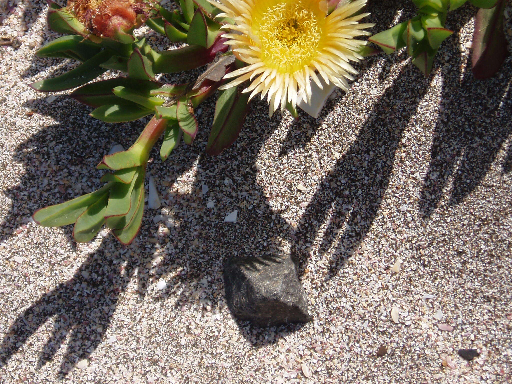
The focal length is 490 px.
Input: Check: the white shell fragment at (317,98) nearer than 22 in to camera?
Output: yes
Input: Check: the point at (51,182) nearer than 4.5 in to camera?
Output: no
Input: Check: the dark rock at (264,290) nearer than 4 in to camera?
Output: no
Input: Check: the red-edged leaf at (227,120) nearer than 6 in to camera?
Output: no
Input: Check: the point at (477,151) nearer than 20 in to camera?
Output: yes
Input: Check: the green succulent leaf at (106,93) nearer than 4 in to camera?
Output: no
